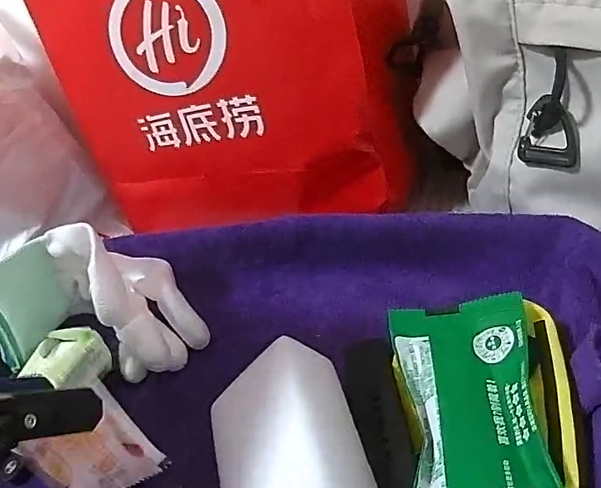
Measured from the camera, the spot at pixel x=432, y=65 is 0.307 m away.
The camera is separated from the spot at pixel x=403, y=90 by 0.323 m.
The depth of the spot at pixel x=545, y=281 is 0.230 m.
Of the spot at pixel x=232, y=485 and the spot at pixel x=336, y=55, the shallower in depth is the spot at pixel x=232, y=485.
